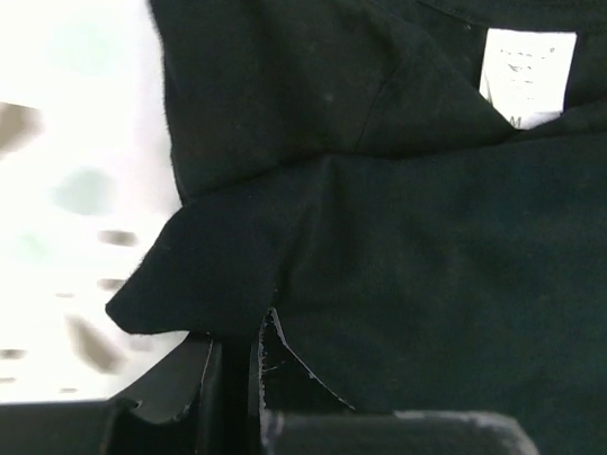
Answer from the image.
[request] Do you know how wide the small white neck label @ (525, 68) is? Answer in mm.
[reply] Just about 31 mm.
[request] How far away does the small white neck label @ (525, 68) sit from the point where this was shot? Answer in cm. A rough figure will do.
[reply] 15 cm.
